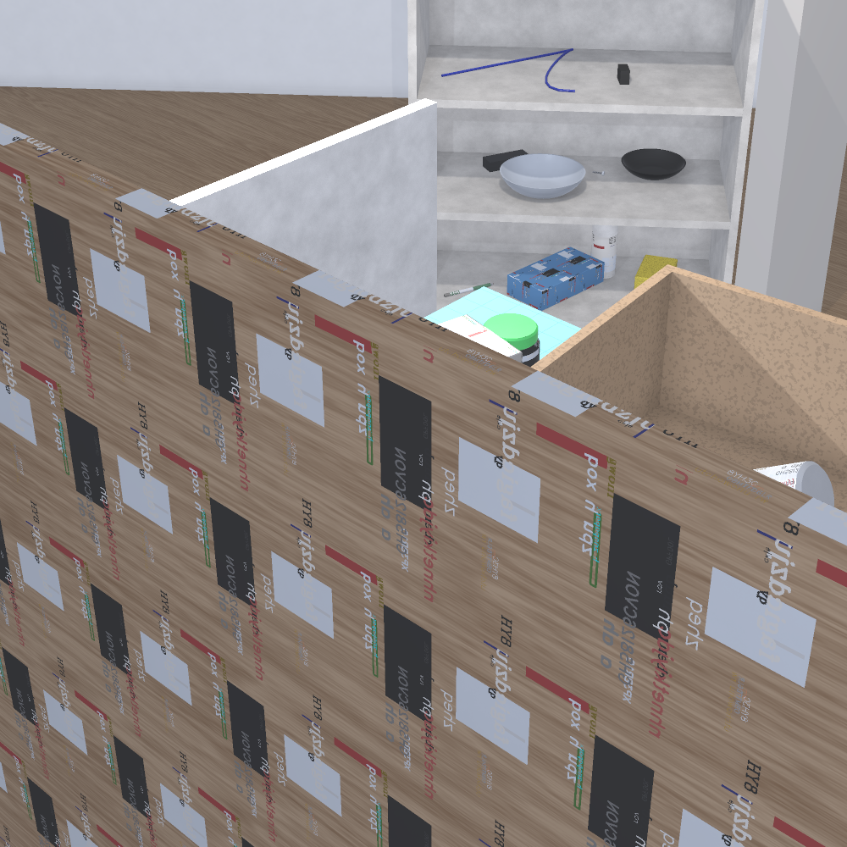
<question>How far does pixel x=577, y=362 lie from the point of view of this shot? Answer in a sentence.</question>
<answer>Relative to the camera, pixel x=577, y=362 sits at a depth of 1.56 meters.</answer>
<question>Estimate the distance between the camera and pixel x=663, y=298. Answer in a sentence.</question>
<answer>Relative to the camera, pixel x=663, y=298 sits at a depth of 1.68 meters.</answer>
<question>Please identify which of pixel x=252, y=628 and pixel x=595, y=347 is nearest the camera. Answer in a sentence.</question>
<answer>For pixel x=252, y=628 versus pixel x=595, y=347, closer to the camera is pixel x=252, y=628.</answer>
